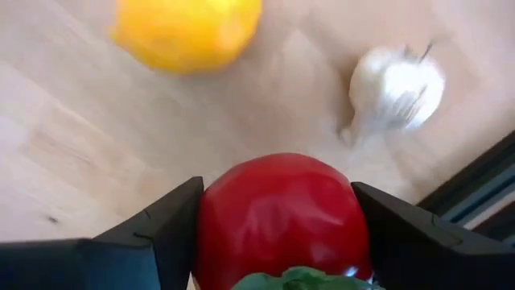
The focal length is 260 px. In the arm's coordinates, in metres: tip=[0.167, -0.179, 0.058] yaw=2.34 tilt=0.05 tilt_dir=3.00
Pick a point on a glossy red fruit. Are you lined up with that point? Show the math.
Glossy red fruit: pixel (282, 218)
Going straight down, the gripper lands at: (284, 190)
Offset right in the image ~ -0.004 m
Offset up in the image ~ 0.007 m (as if seen from straight overhead; perspective puts the point's pixel below the landing spot)
Image right, in the arm's axes = (cos(yaw), sin(yaw)) = (cos(2.34), sin(2.34)) = (-0.696, 0.718)
Image up, in the arm's axes = (-sin(yaw), cos(yaw)) = (-0.718, -0.696)
Move = offset right * image right + offset up * image up = -0.004 * (-0.696, 0.718) + 0.007 * (-0.718, -0.696) = (-0.002, -0.008) m
Goal = tip + move = (0.167, -0.179) + (-0.002, -0.008) = (0.165, -0.187) m
Distance to move = sqrt((-0.002)**2 + (-0.008)**2) = 0.008 m
Lined up (within 0.02 m)? 0.008 < 0.02, so yes
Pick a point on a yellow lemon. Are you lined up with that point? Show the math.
Yellow lemon: pixel (187, 35)
Going straight down, the gripper lands at: (284, 190)
Offset right in the image ~ -0.038 m
Offset up in the image ~ 0.061 m
Image right, in the arm's axes = (cos(yaw), sin(yaw)) = (cos(2.34), sin(2.34)) = (-0.696, 0.718)
Image up, in the arm's axes = (-sin(yaw), cos(yaw)) = (-0.718, -0.696)
Move = offset right * image right + offset up * image up = -0.038 * (-0.696, 0.718) + 0.061 * (-0.718, -0.696) = (-0.017, -0.070) m
Goal = tip + move = (0.167, -0.179) + (-0.017, -0.070) = (0.150, -0.249) m
Distance to move = sqrt((-0.017)**2 + (-0.070)**2) = 0.072 m
Lined up (within 0.02 m)? 0.072 >= 0.02, so no
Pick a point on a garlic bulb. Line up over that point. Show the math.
Garlic bulb: pixel (397, 80)
Going straight down, the gripper lands at: (284, 190)
Offset right in the image ~ 0.055 m
Offset up in the image ~ 0.043 m
Image right, in the arm's axes = (cos(yaw), sin(yaw)) = (cos(2.34), sin(2.34)) = (-0.696, 0.718)
Image up, in the arm's axes = (-sin(yaw), cos(yaw)) = (-0.718, -0.696)
Move = offset right * image right + offset up * image up = 0.055 * (-0.696, 0.718) + 0.043 * (-0.718, -0.696) = (-0.069, 0.010) m
Goal = tip + move = (0.167, -0.179) + (-0.069, 0.010) = (0.098, -0.169) m
Distance to move = sqrt((-0.069)**2 + 0.010**2) = 0.070 m
Lined up already (within 0.02 m)? 0.070 >= 0.02, so no
